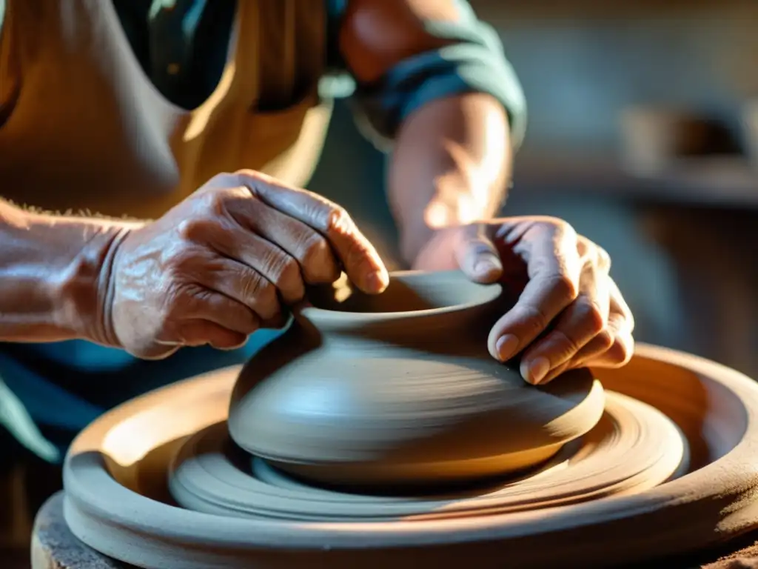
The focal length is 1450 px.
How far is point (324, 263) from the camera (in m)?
0.75
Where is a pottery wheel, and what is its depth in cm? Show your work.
Pixel: (559, 481)
Edge pixels: (172, 496), (685, 458)
Span in the image = sqrt((685 - 172)^2 + (496 - 458)^2) = 514 px
Actual span ≈ 26.0 cm
Depth = focal length * actual span / span in the image = 1450 * 26.0 / 514 = 73.3 cm
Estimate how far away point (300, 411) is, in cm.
73.0
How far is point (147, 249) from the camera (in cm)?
77.9
